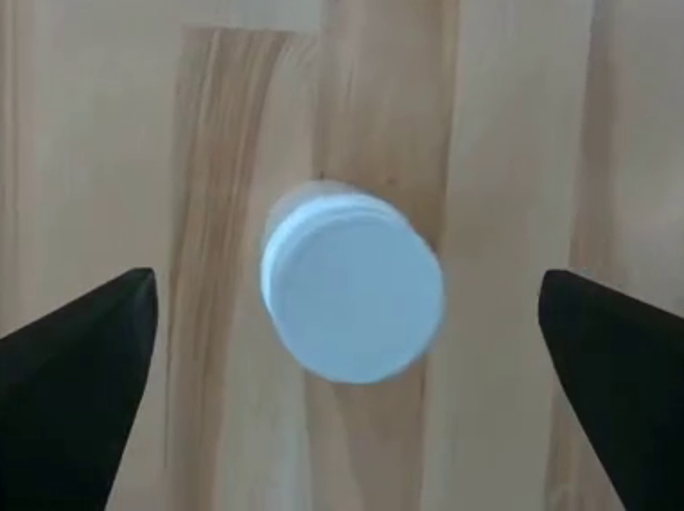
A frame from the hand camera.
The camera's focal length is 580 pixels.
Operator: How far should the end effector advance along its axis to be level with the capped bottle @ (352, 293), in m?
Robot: 0.012
